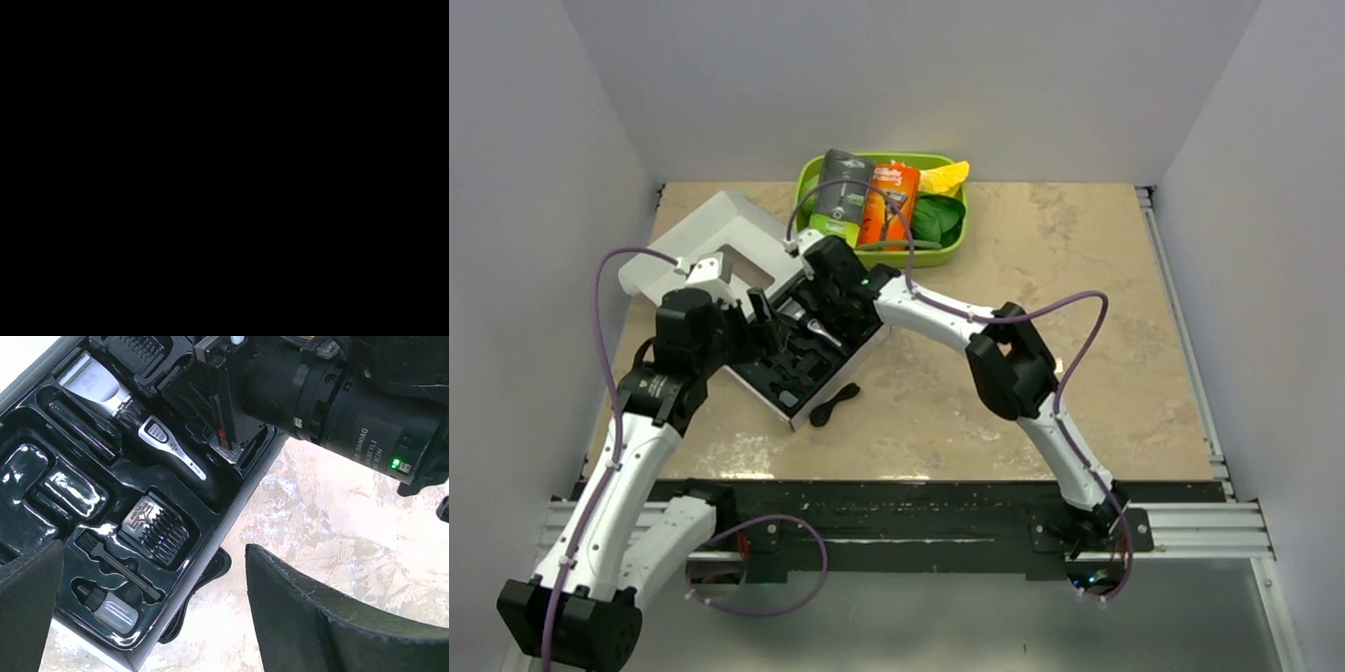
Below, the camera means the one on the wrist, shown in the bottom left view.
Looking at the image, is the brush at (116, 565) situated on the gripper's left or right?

left

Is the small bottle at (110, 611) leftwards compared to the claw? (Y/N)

Y

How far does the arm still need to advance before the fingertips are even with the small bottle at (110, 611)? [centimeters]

3.4cm

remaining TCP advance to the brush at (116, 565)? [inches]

2.5in

